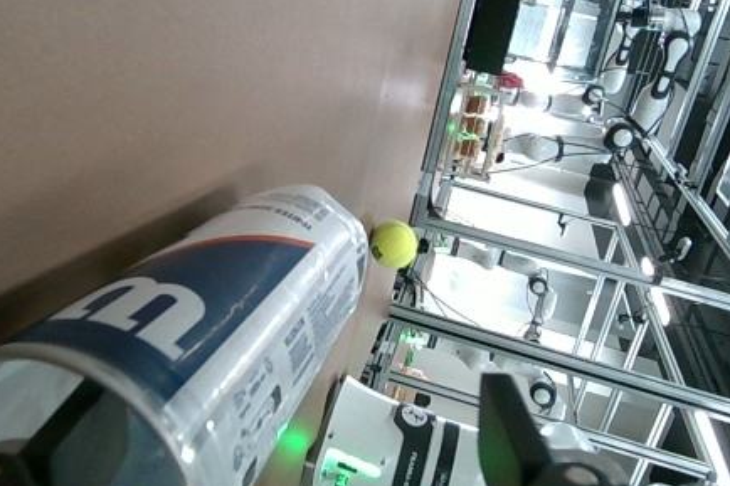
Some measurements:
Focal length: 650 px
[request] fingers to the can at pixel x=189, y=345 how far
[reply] Distance is 0.034 metres.
